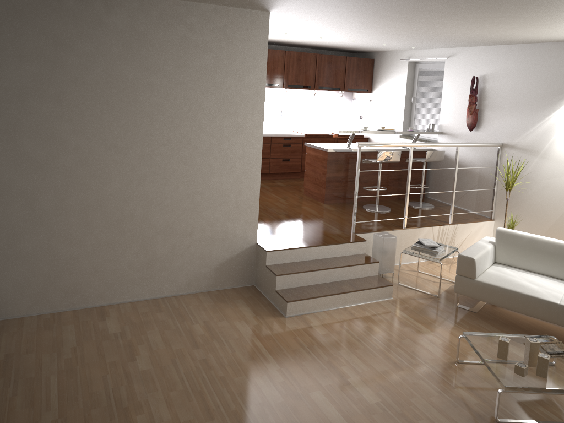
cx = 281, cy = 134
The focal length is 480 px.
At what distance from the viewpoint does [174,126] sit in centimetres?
448

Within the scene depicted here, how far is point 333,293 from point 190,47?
2.68m

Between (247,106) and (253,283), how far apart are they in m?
1.85

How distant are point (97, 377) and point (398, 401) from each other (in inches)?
81.7

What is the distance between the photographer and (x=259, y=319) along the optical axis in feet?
14.1

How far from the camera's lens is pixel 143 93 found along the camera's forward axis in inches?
170

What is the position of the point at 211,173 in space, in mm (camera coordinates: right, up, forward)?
(-689, -384, 4696)

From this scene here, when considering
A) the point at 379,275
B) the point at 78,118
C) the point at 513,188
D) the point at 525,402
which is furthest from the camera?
the point at 513,188

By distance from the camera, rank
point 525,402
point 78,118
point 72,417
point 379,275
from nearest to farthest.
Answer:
1. point 72,417
2. point 525,402
3. point 78,118
4. point 379,275

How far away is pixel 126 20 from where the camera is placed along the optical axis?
13.8ft

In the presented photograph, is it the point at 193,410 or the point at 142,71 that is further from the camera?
the point at 142,71

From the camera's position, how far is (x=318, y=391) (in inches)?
132

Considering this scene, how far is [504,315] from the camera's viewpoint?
4673 mm

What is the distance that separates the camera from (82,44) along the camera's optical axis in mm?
4062

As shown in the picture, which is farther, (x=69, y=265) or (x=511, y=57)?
(x=511, y=57)

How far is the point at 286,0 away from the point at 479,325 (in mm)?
3412

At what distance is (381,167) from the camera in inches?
263

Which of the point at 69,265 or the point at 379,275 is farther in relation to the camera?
the point at 379,275

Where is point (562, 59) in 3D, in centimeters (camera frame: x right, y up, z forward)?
(332, 89, 570)

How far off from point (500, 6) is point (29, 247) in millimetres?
4311

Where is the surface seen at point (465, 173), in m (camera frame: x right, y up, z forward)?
(2.67, -0.56, 7.00)

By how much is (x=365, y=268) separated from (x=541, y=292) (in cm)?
161

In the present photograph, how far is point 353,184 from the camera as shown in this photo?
7022 millimetres
